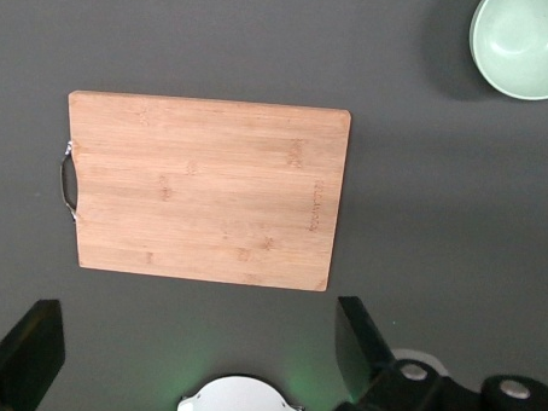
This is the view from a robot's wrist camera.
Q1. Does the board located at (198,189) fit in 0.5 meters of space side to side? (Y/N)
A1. Y

